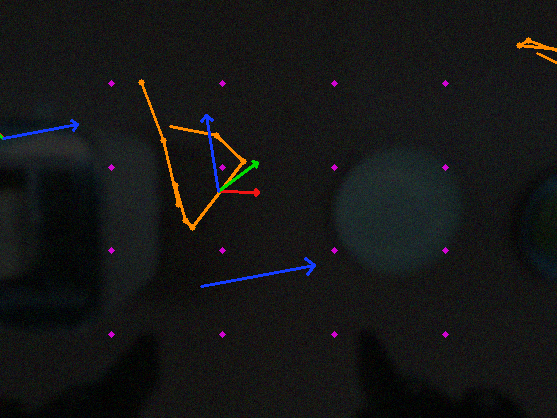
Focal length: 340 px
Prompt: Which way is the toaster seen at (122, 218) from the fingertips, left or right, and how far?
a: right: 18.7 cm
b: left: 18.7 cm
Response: b

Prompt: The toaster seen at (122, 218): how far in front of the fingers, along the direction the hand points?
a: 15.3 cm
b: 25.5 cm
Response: b

